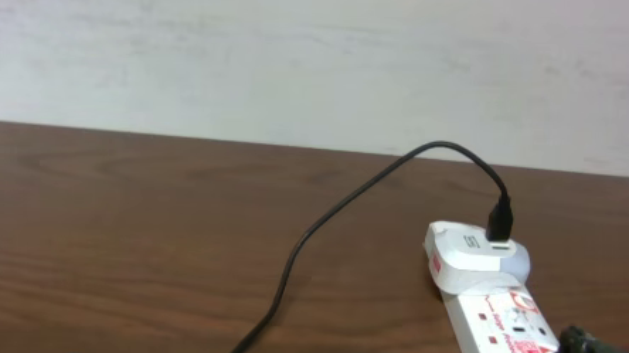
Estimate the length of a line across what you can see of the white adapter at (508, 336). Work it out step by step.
Real size ≈ 6.4 cm
Edge pixels: (462, 352), (545, 324)
Size in the image = √((545 - 462)² + (352 - 324)²) = 88 px
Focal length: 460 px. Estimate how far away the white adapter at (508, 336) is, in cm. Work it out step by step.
Depth = focal length × real size / size in the image = 460 × 6.4 / 88 = 33.5 cm
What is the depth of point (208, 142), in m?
0.61
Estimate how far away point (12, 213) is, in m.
0.43
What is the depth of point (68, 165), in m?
0.53
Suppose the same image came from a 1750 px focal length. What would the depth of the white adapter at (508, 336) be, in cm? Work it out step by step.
Depth = focal length × real size / size in the image = 1750 × 6.4 / 88 = 127.3 cm
